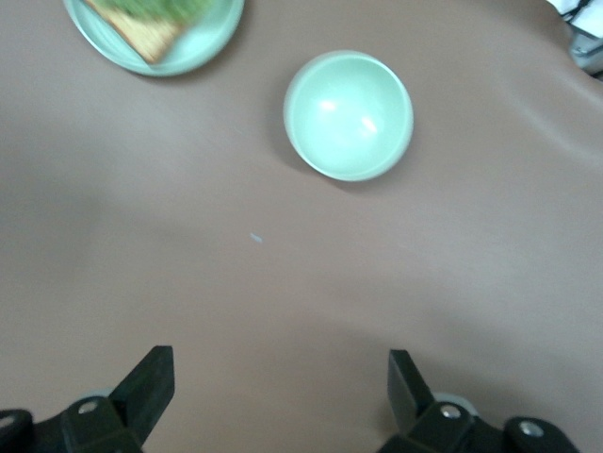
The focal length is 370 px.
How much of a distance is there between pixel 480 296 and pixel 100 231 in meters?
0.486

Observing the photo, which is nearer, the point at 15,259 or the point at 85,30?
the point at 85,30

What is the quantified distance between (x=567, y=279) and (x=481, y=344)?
14.0cm

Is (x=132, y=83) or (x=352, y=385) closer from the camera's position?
(x=132, y=83)

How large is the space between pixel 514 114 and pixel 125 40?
0.476m

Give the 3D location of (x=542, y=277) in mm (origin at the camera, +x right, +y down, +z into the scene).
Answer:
(308, 61, 470)

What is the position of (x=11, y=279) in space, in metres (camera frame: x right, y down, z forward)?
(-0.363, 0.061, 0.449)

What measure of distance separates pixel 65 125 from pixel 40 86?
5.3 centimetres

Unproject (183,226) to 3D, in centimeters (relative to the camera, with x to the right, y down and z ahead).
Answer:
(-15.0, -0.4, 45.1)

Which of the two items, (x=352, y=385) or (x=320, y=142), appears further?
(x=352, y=385)

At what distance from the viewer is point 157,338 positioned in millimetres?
459

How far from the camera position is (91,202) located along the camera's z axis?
17.53 inches

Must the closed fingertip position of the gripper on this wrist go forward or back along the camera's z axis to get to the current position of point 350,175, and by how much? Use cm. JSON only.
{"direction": "forward", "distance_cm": 25.2}

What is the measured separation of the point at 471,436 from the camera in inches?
3.82

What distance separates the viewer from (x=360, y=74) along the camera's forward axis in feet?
1.344

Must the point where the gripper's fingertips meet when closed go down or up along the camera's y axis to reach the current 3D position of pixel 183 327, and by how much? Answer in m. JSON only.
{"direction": "down", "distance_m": 0.059}

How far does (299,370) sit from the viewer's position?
1.536 feet

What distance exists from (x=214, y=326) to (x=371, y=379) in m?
0.214

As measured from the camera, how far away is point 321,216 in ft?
1.493

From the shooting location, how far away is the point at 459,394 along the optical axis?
47.7cm

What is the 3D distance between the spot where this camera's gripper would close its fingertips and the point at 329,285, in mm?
300

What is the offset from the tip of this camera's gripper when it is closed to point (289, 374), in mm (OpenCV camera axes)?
(-9, 122, 304)

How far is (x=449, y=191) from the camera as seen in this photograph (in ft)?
1.501

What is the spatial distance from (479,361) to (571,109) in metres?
0.341

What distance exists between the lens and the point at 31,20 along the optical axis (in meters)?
0.429
